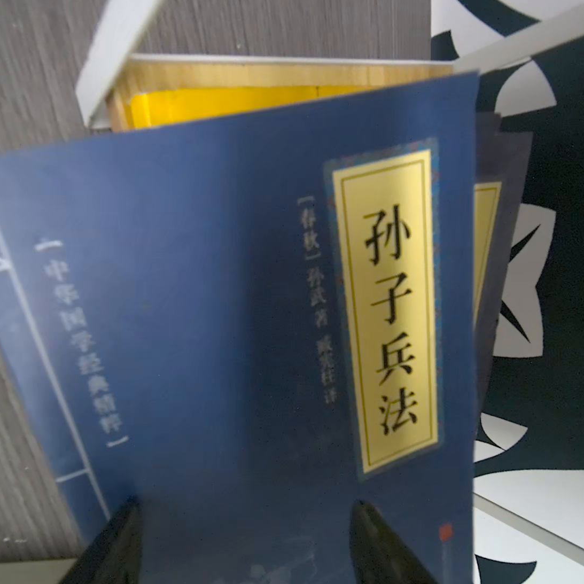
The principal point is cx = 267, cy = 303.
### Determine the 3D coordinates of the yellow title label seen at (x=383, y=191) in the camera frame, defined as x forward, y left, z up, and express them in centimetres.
(9.4, -3.5, 3.0)

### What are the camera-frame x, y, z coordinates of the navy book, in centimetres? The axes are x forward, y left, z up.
(8.5, 0.7, 0.8)

